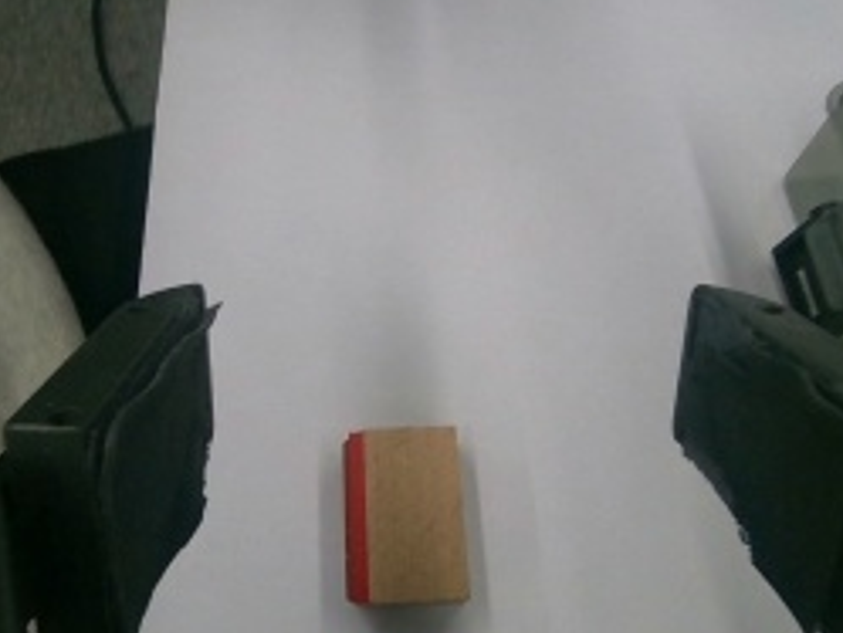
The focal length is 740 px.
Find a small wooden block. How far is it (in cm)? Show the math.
Position in the image: (407, 566)
Edge pixels: (404, 428), (408, 600)
Apparent size = sqrt((408 - 404)**2 + (600 - 428)**2) = 172 px
Actual size ~ 3.4 cm
Depth = focal length * actual size / apparent size = 740 * 3.4 / 172 = 14.6 cm
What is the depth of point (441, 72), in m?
0.219
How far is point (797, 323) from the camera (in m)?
0.086
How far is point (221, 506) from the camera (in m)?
0.169
